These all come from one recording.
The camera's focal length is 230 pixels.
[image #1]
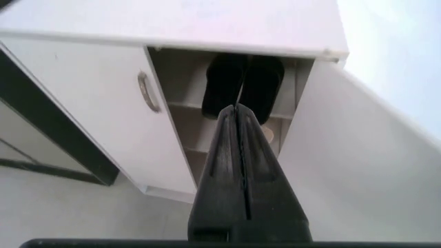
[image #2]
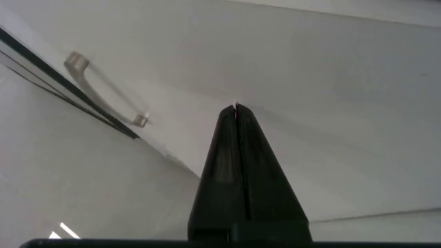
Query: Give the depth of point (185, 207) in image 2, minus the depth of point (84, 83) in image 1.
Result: 52cm.
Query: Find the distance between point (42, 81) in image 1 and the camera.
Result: 44cm.
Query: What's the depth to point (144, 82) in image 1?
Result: 39cm.
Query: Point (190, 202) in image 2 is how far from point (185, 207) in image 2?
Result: 3cm.
